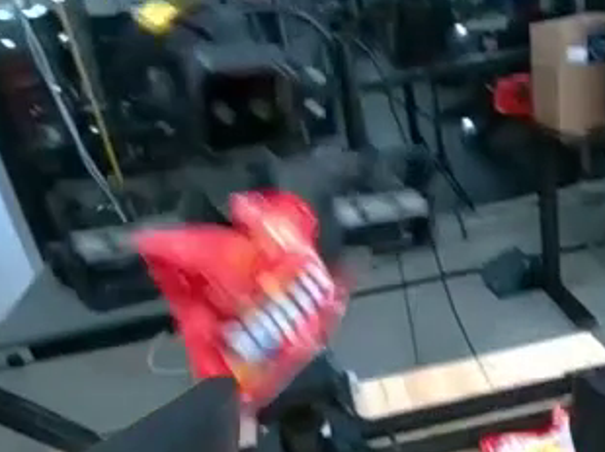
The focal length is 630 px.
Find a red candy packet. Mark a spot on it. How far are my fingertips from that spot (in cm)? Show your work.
Where the fingertips would meet: at (415, 398), depth ≈ 10.9 cm
Red candy packet: at (244, 279), depth ≈ 23.9 cm
Forward = object depth − fingertip depth = 23.9 − 10.9 = 13.0 cm
Right of the fingertips ≈ -5.2 cm
Down from the fingertips ≈ -2.3 cm
Distance = √(forward² + right² + down²) = √(13.0² + (-5.2)² + (-2.3)²) = 14.2 cm
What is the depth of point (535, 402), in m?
0.754
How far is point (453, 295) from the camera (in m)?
2.915
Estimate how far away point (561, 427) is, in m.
0.691
